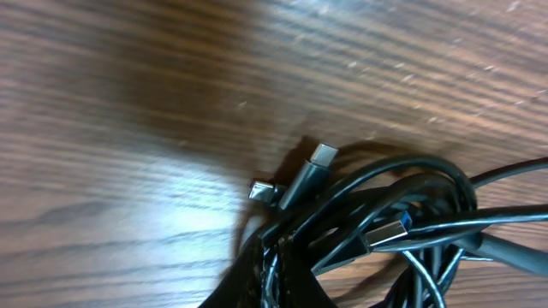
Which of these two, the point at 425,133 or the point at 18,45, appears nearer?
the point at 18,45

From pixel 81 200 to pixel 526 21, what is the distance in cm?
16.8

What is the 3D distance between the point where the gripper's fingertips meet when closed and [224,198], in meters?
0.03

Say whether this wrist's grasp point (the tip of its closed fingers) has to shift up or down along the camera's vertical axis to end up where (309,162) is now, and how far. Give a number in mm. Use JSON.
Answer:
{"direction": "up", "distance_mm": 31}

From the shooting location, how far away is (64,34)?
7.6 cm

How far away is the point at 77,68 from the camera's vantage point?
0.264 ft

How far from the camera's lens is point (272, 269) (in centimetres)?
10.0

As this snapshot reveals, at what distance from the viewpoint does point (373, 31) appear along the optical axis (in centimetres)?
8.8

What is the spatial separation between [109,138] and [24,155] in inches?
1.08

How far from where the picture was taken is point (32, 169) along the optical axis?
9.2 centimetres

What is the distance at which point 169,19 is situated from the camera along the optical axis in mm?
78

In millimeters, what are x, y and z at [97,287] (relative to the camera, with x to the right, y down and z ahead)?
(-78, 58, 120)

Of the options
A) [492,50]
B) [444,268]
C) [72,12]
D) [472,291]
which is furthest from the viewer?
[472,291]

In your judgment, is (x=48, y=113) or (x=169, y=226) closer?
(x=48, y=113)

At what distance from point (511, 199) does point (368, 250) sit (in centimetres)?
9.0

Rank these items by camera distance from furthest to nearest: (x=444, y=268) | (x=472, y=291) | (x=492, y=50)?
(x=472, y=291) → (x=444, y=268) → (x=492, y=50)

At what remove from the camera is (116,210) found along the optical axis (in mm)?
104

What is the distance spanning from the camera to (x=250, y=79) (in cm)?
8.9

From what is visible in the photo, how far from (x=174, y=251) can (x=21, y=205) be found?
0.06m

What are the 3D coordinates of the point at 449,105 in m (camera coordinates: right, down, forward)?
(0.066, -0.019, 0.105)

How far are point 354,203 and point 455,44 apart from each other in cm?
6.5

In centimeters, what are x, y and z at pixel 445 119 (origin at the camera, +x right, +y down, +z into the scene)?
(6.6, -1.4, 10.7)

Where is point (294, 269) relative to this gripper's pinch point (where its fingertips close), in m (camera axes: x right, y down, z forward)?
(0.006, -0.005, -0.025)

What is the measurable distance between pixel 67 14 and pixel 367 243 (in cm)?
11.6

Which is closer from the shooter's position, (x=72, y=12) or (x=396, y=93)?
(x=72, y=12)

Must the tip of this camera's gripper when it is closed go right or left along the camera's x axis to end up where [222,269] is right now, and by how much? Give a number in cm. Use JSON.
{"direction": "left", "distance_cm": 2.3}

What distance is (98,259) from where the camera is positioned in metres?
0.11
